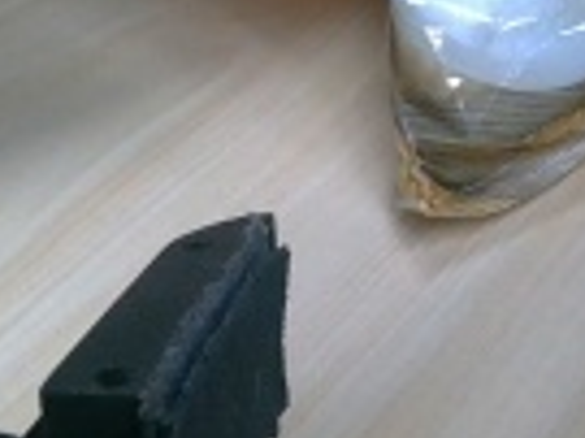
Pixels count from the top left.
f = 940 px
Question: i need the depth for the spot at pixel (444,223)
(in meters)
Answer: about 0.220 m

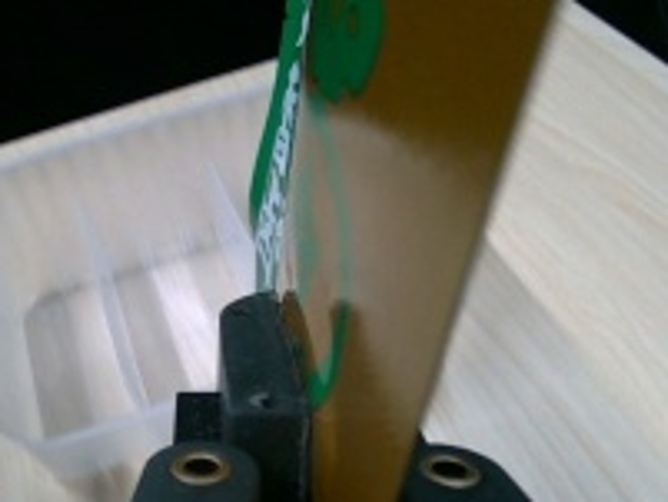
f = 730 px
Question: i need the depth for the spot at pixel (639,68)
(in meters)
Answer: about 0.557 m

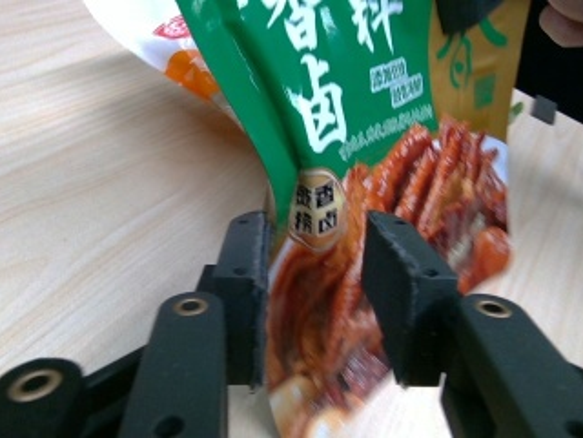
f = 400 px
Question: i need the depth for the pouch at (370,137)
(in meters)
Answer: about 0.139 m

